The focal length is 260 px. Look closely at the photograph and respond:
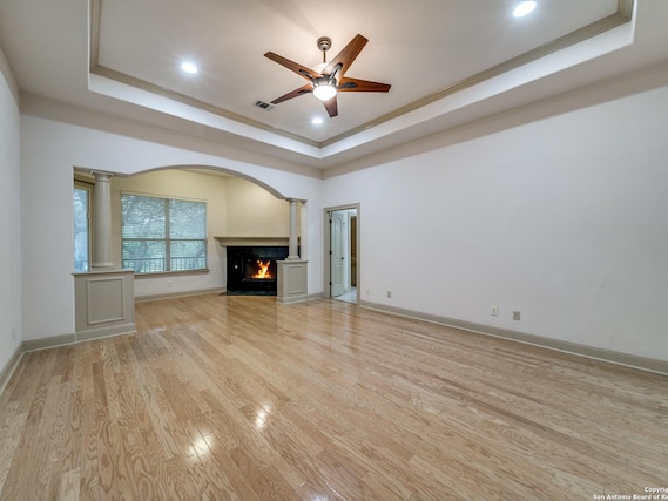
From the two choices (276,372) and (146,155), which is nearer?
(276,372)

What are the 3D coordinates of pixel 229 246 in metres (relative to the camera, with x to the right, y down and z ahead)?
(-2.87, -0.09, 6.96)

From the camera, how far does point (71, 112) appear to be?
123 inches

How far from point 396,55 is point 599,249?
10.1 ft

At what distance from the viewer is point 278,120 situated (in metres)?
4.26

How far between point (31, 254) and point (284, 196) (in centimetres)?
386

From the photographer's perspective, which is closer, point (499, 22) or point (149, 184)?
point (499, 22)

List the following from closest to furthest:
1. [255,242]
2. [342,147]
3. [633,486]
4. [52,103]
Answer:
[633,486], [52,103], [342,147], [255,242]

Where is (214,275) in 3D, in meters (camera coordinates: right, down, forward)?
(-3.29, 0.67, 6.96)

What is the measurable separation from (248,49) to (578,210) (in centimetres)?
405

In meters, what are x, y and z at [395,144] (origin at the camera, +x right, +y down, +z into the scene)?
(1.05, -1.87, 4.77)

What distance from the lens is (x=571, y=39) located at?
2.76 meters

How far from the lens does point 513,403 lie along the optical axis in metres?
2.20

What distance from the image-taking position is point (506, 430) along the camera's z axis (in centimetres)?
188

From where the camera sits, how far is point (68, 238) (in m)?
3.11

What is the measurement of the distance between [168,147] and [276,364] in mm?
3601

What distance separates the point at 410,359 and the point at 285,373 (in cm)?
137

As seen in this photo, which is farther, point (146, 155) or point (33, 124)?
point (146, 155)

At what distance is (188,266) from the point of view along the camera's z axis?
6.56 meters

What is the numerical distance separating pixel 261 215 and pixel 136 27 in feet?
15.5

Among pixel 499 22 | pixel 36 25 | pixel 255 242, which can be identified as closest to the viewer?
pixel 36 25

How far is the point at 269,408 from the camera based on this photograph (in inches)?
78.5

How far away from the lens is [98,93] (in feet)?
9.49
